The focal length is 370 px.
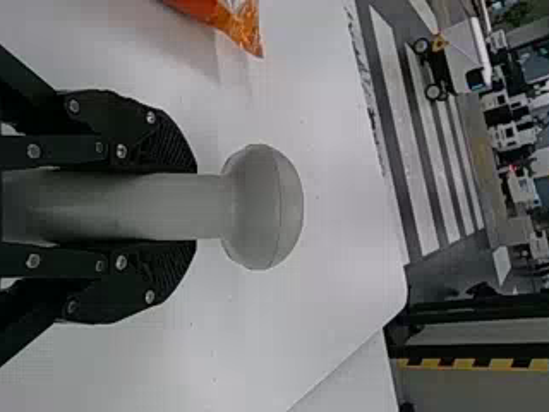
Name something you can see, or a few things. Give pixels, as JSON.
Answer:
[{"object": "scanner", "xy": [263, 206]}]

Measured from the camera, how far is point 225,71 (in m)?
0.351

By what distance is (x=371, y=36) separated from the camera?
3079 millimetres

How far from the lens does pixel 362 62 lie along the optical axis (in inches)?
109.52

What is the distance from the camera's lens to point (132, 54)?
278 mm

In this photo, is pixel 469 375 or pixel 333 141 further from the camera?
pixel 469 375

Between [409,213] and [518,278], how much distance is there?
22.438 ft

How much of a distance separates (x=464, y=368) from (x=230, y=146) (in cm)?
218.6

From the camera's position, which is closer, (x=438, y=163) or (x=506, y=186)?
(x=438, y=163)

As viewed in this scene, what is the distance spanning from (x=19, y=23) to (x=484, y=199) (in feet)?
22.269

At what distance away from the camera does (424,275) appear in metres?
2.919

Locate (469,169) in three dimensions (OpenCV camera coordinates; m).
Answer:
(3.044, -0.577, 5.532)

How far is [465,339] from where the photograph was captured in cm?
217.4

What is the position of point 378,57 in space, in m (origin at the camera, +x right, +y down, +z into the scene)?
(0.892, -1.276, 3.111)

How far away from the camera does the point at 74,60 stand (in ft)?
0.802

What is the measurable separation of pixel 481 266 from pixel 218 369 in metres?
5.368

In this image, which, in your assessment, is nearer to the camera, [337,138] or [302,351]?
[302,351]

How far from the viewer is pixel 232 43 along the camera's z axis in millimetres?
367
